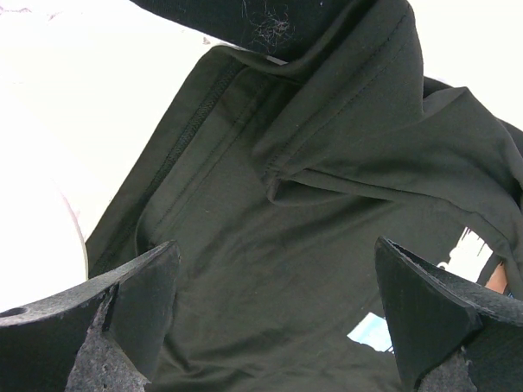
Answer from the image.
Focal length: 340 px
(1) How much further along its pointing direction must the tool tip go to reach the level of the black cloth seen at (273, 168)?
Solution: About 4.7 cm, forward only.
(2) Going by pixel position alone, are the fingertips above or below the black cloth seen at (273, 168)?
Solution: In the picture, the fingertips are below the black cloth seen at (273, 168).
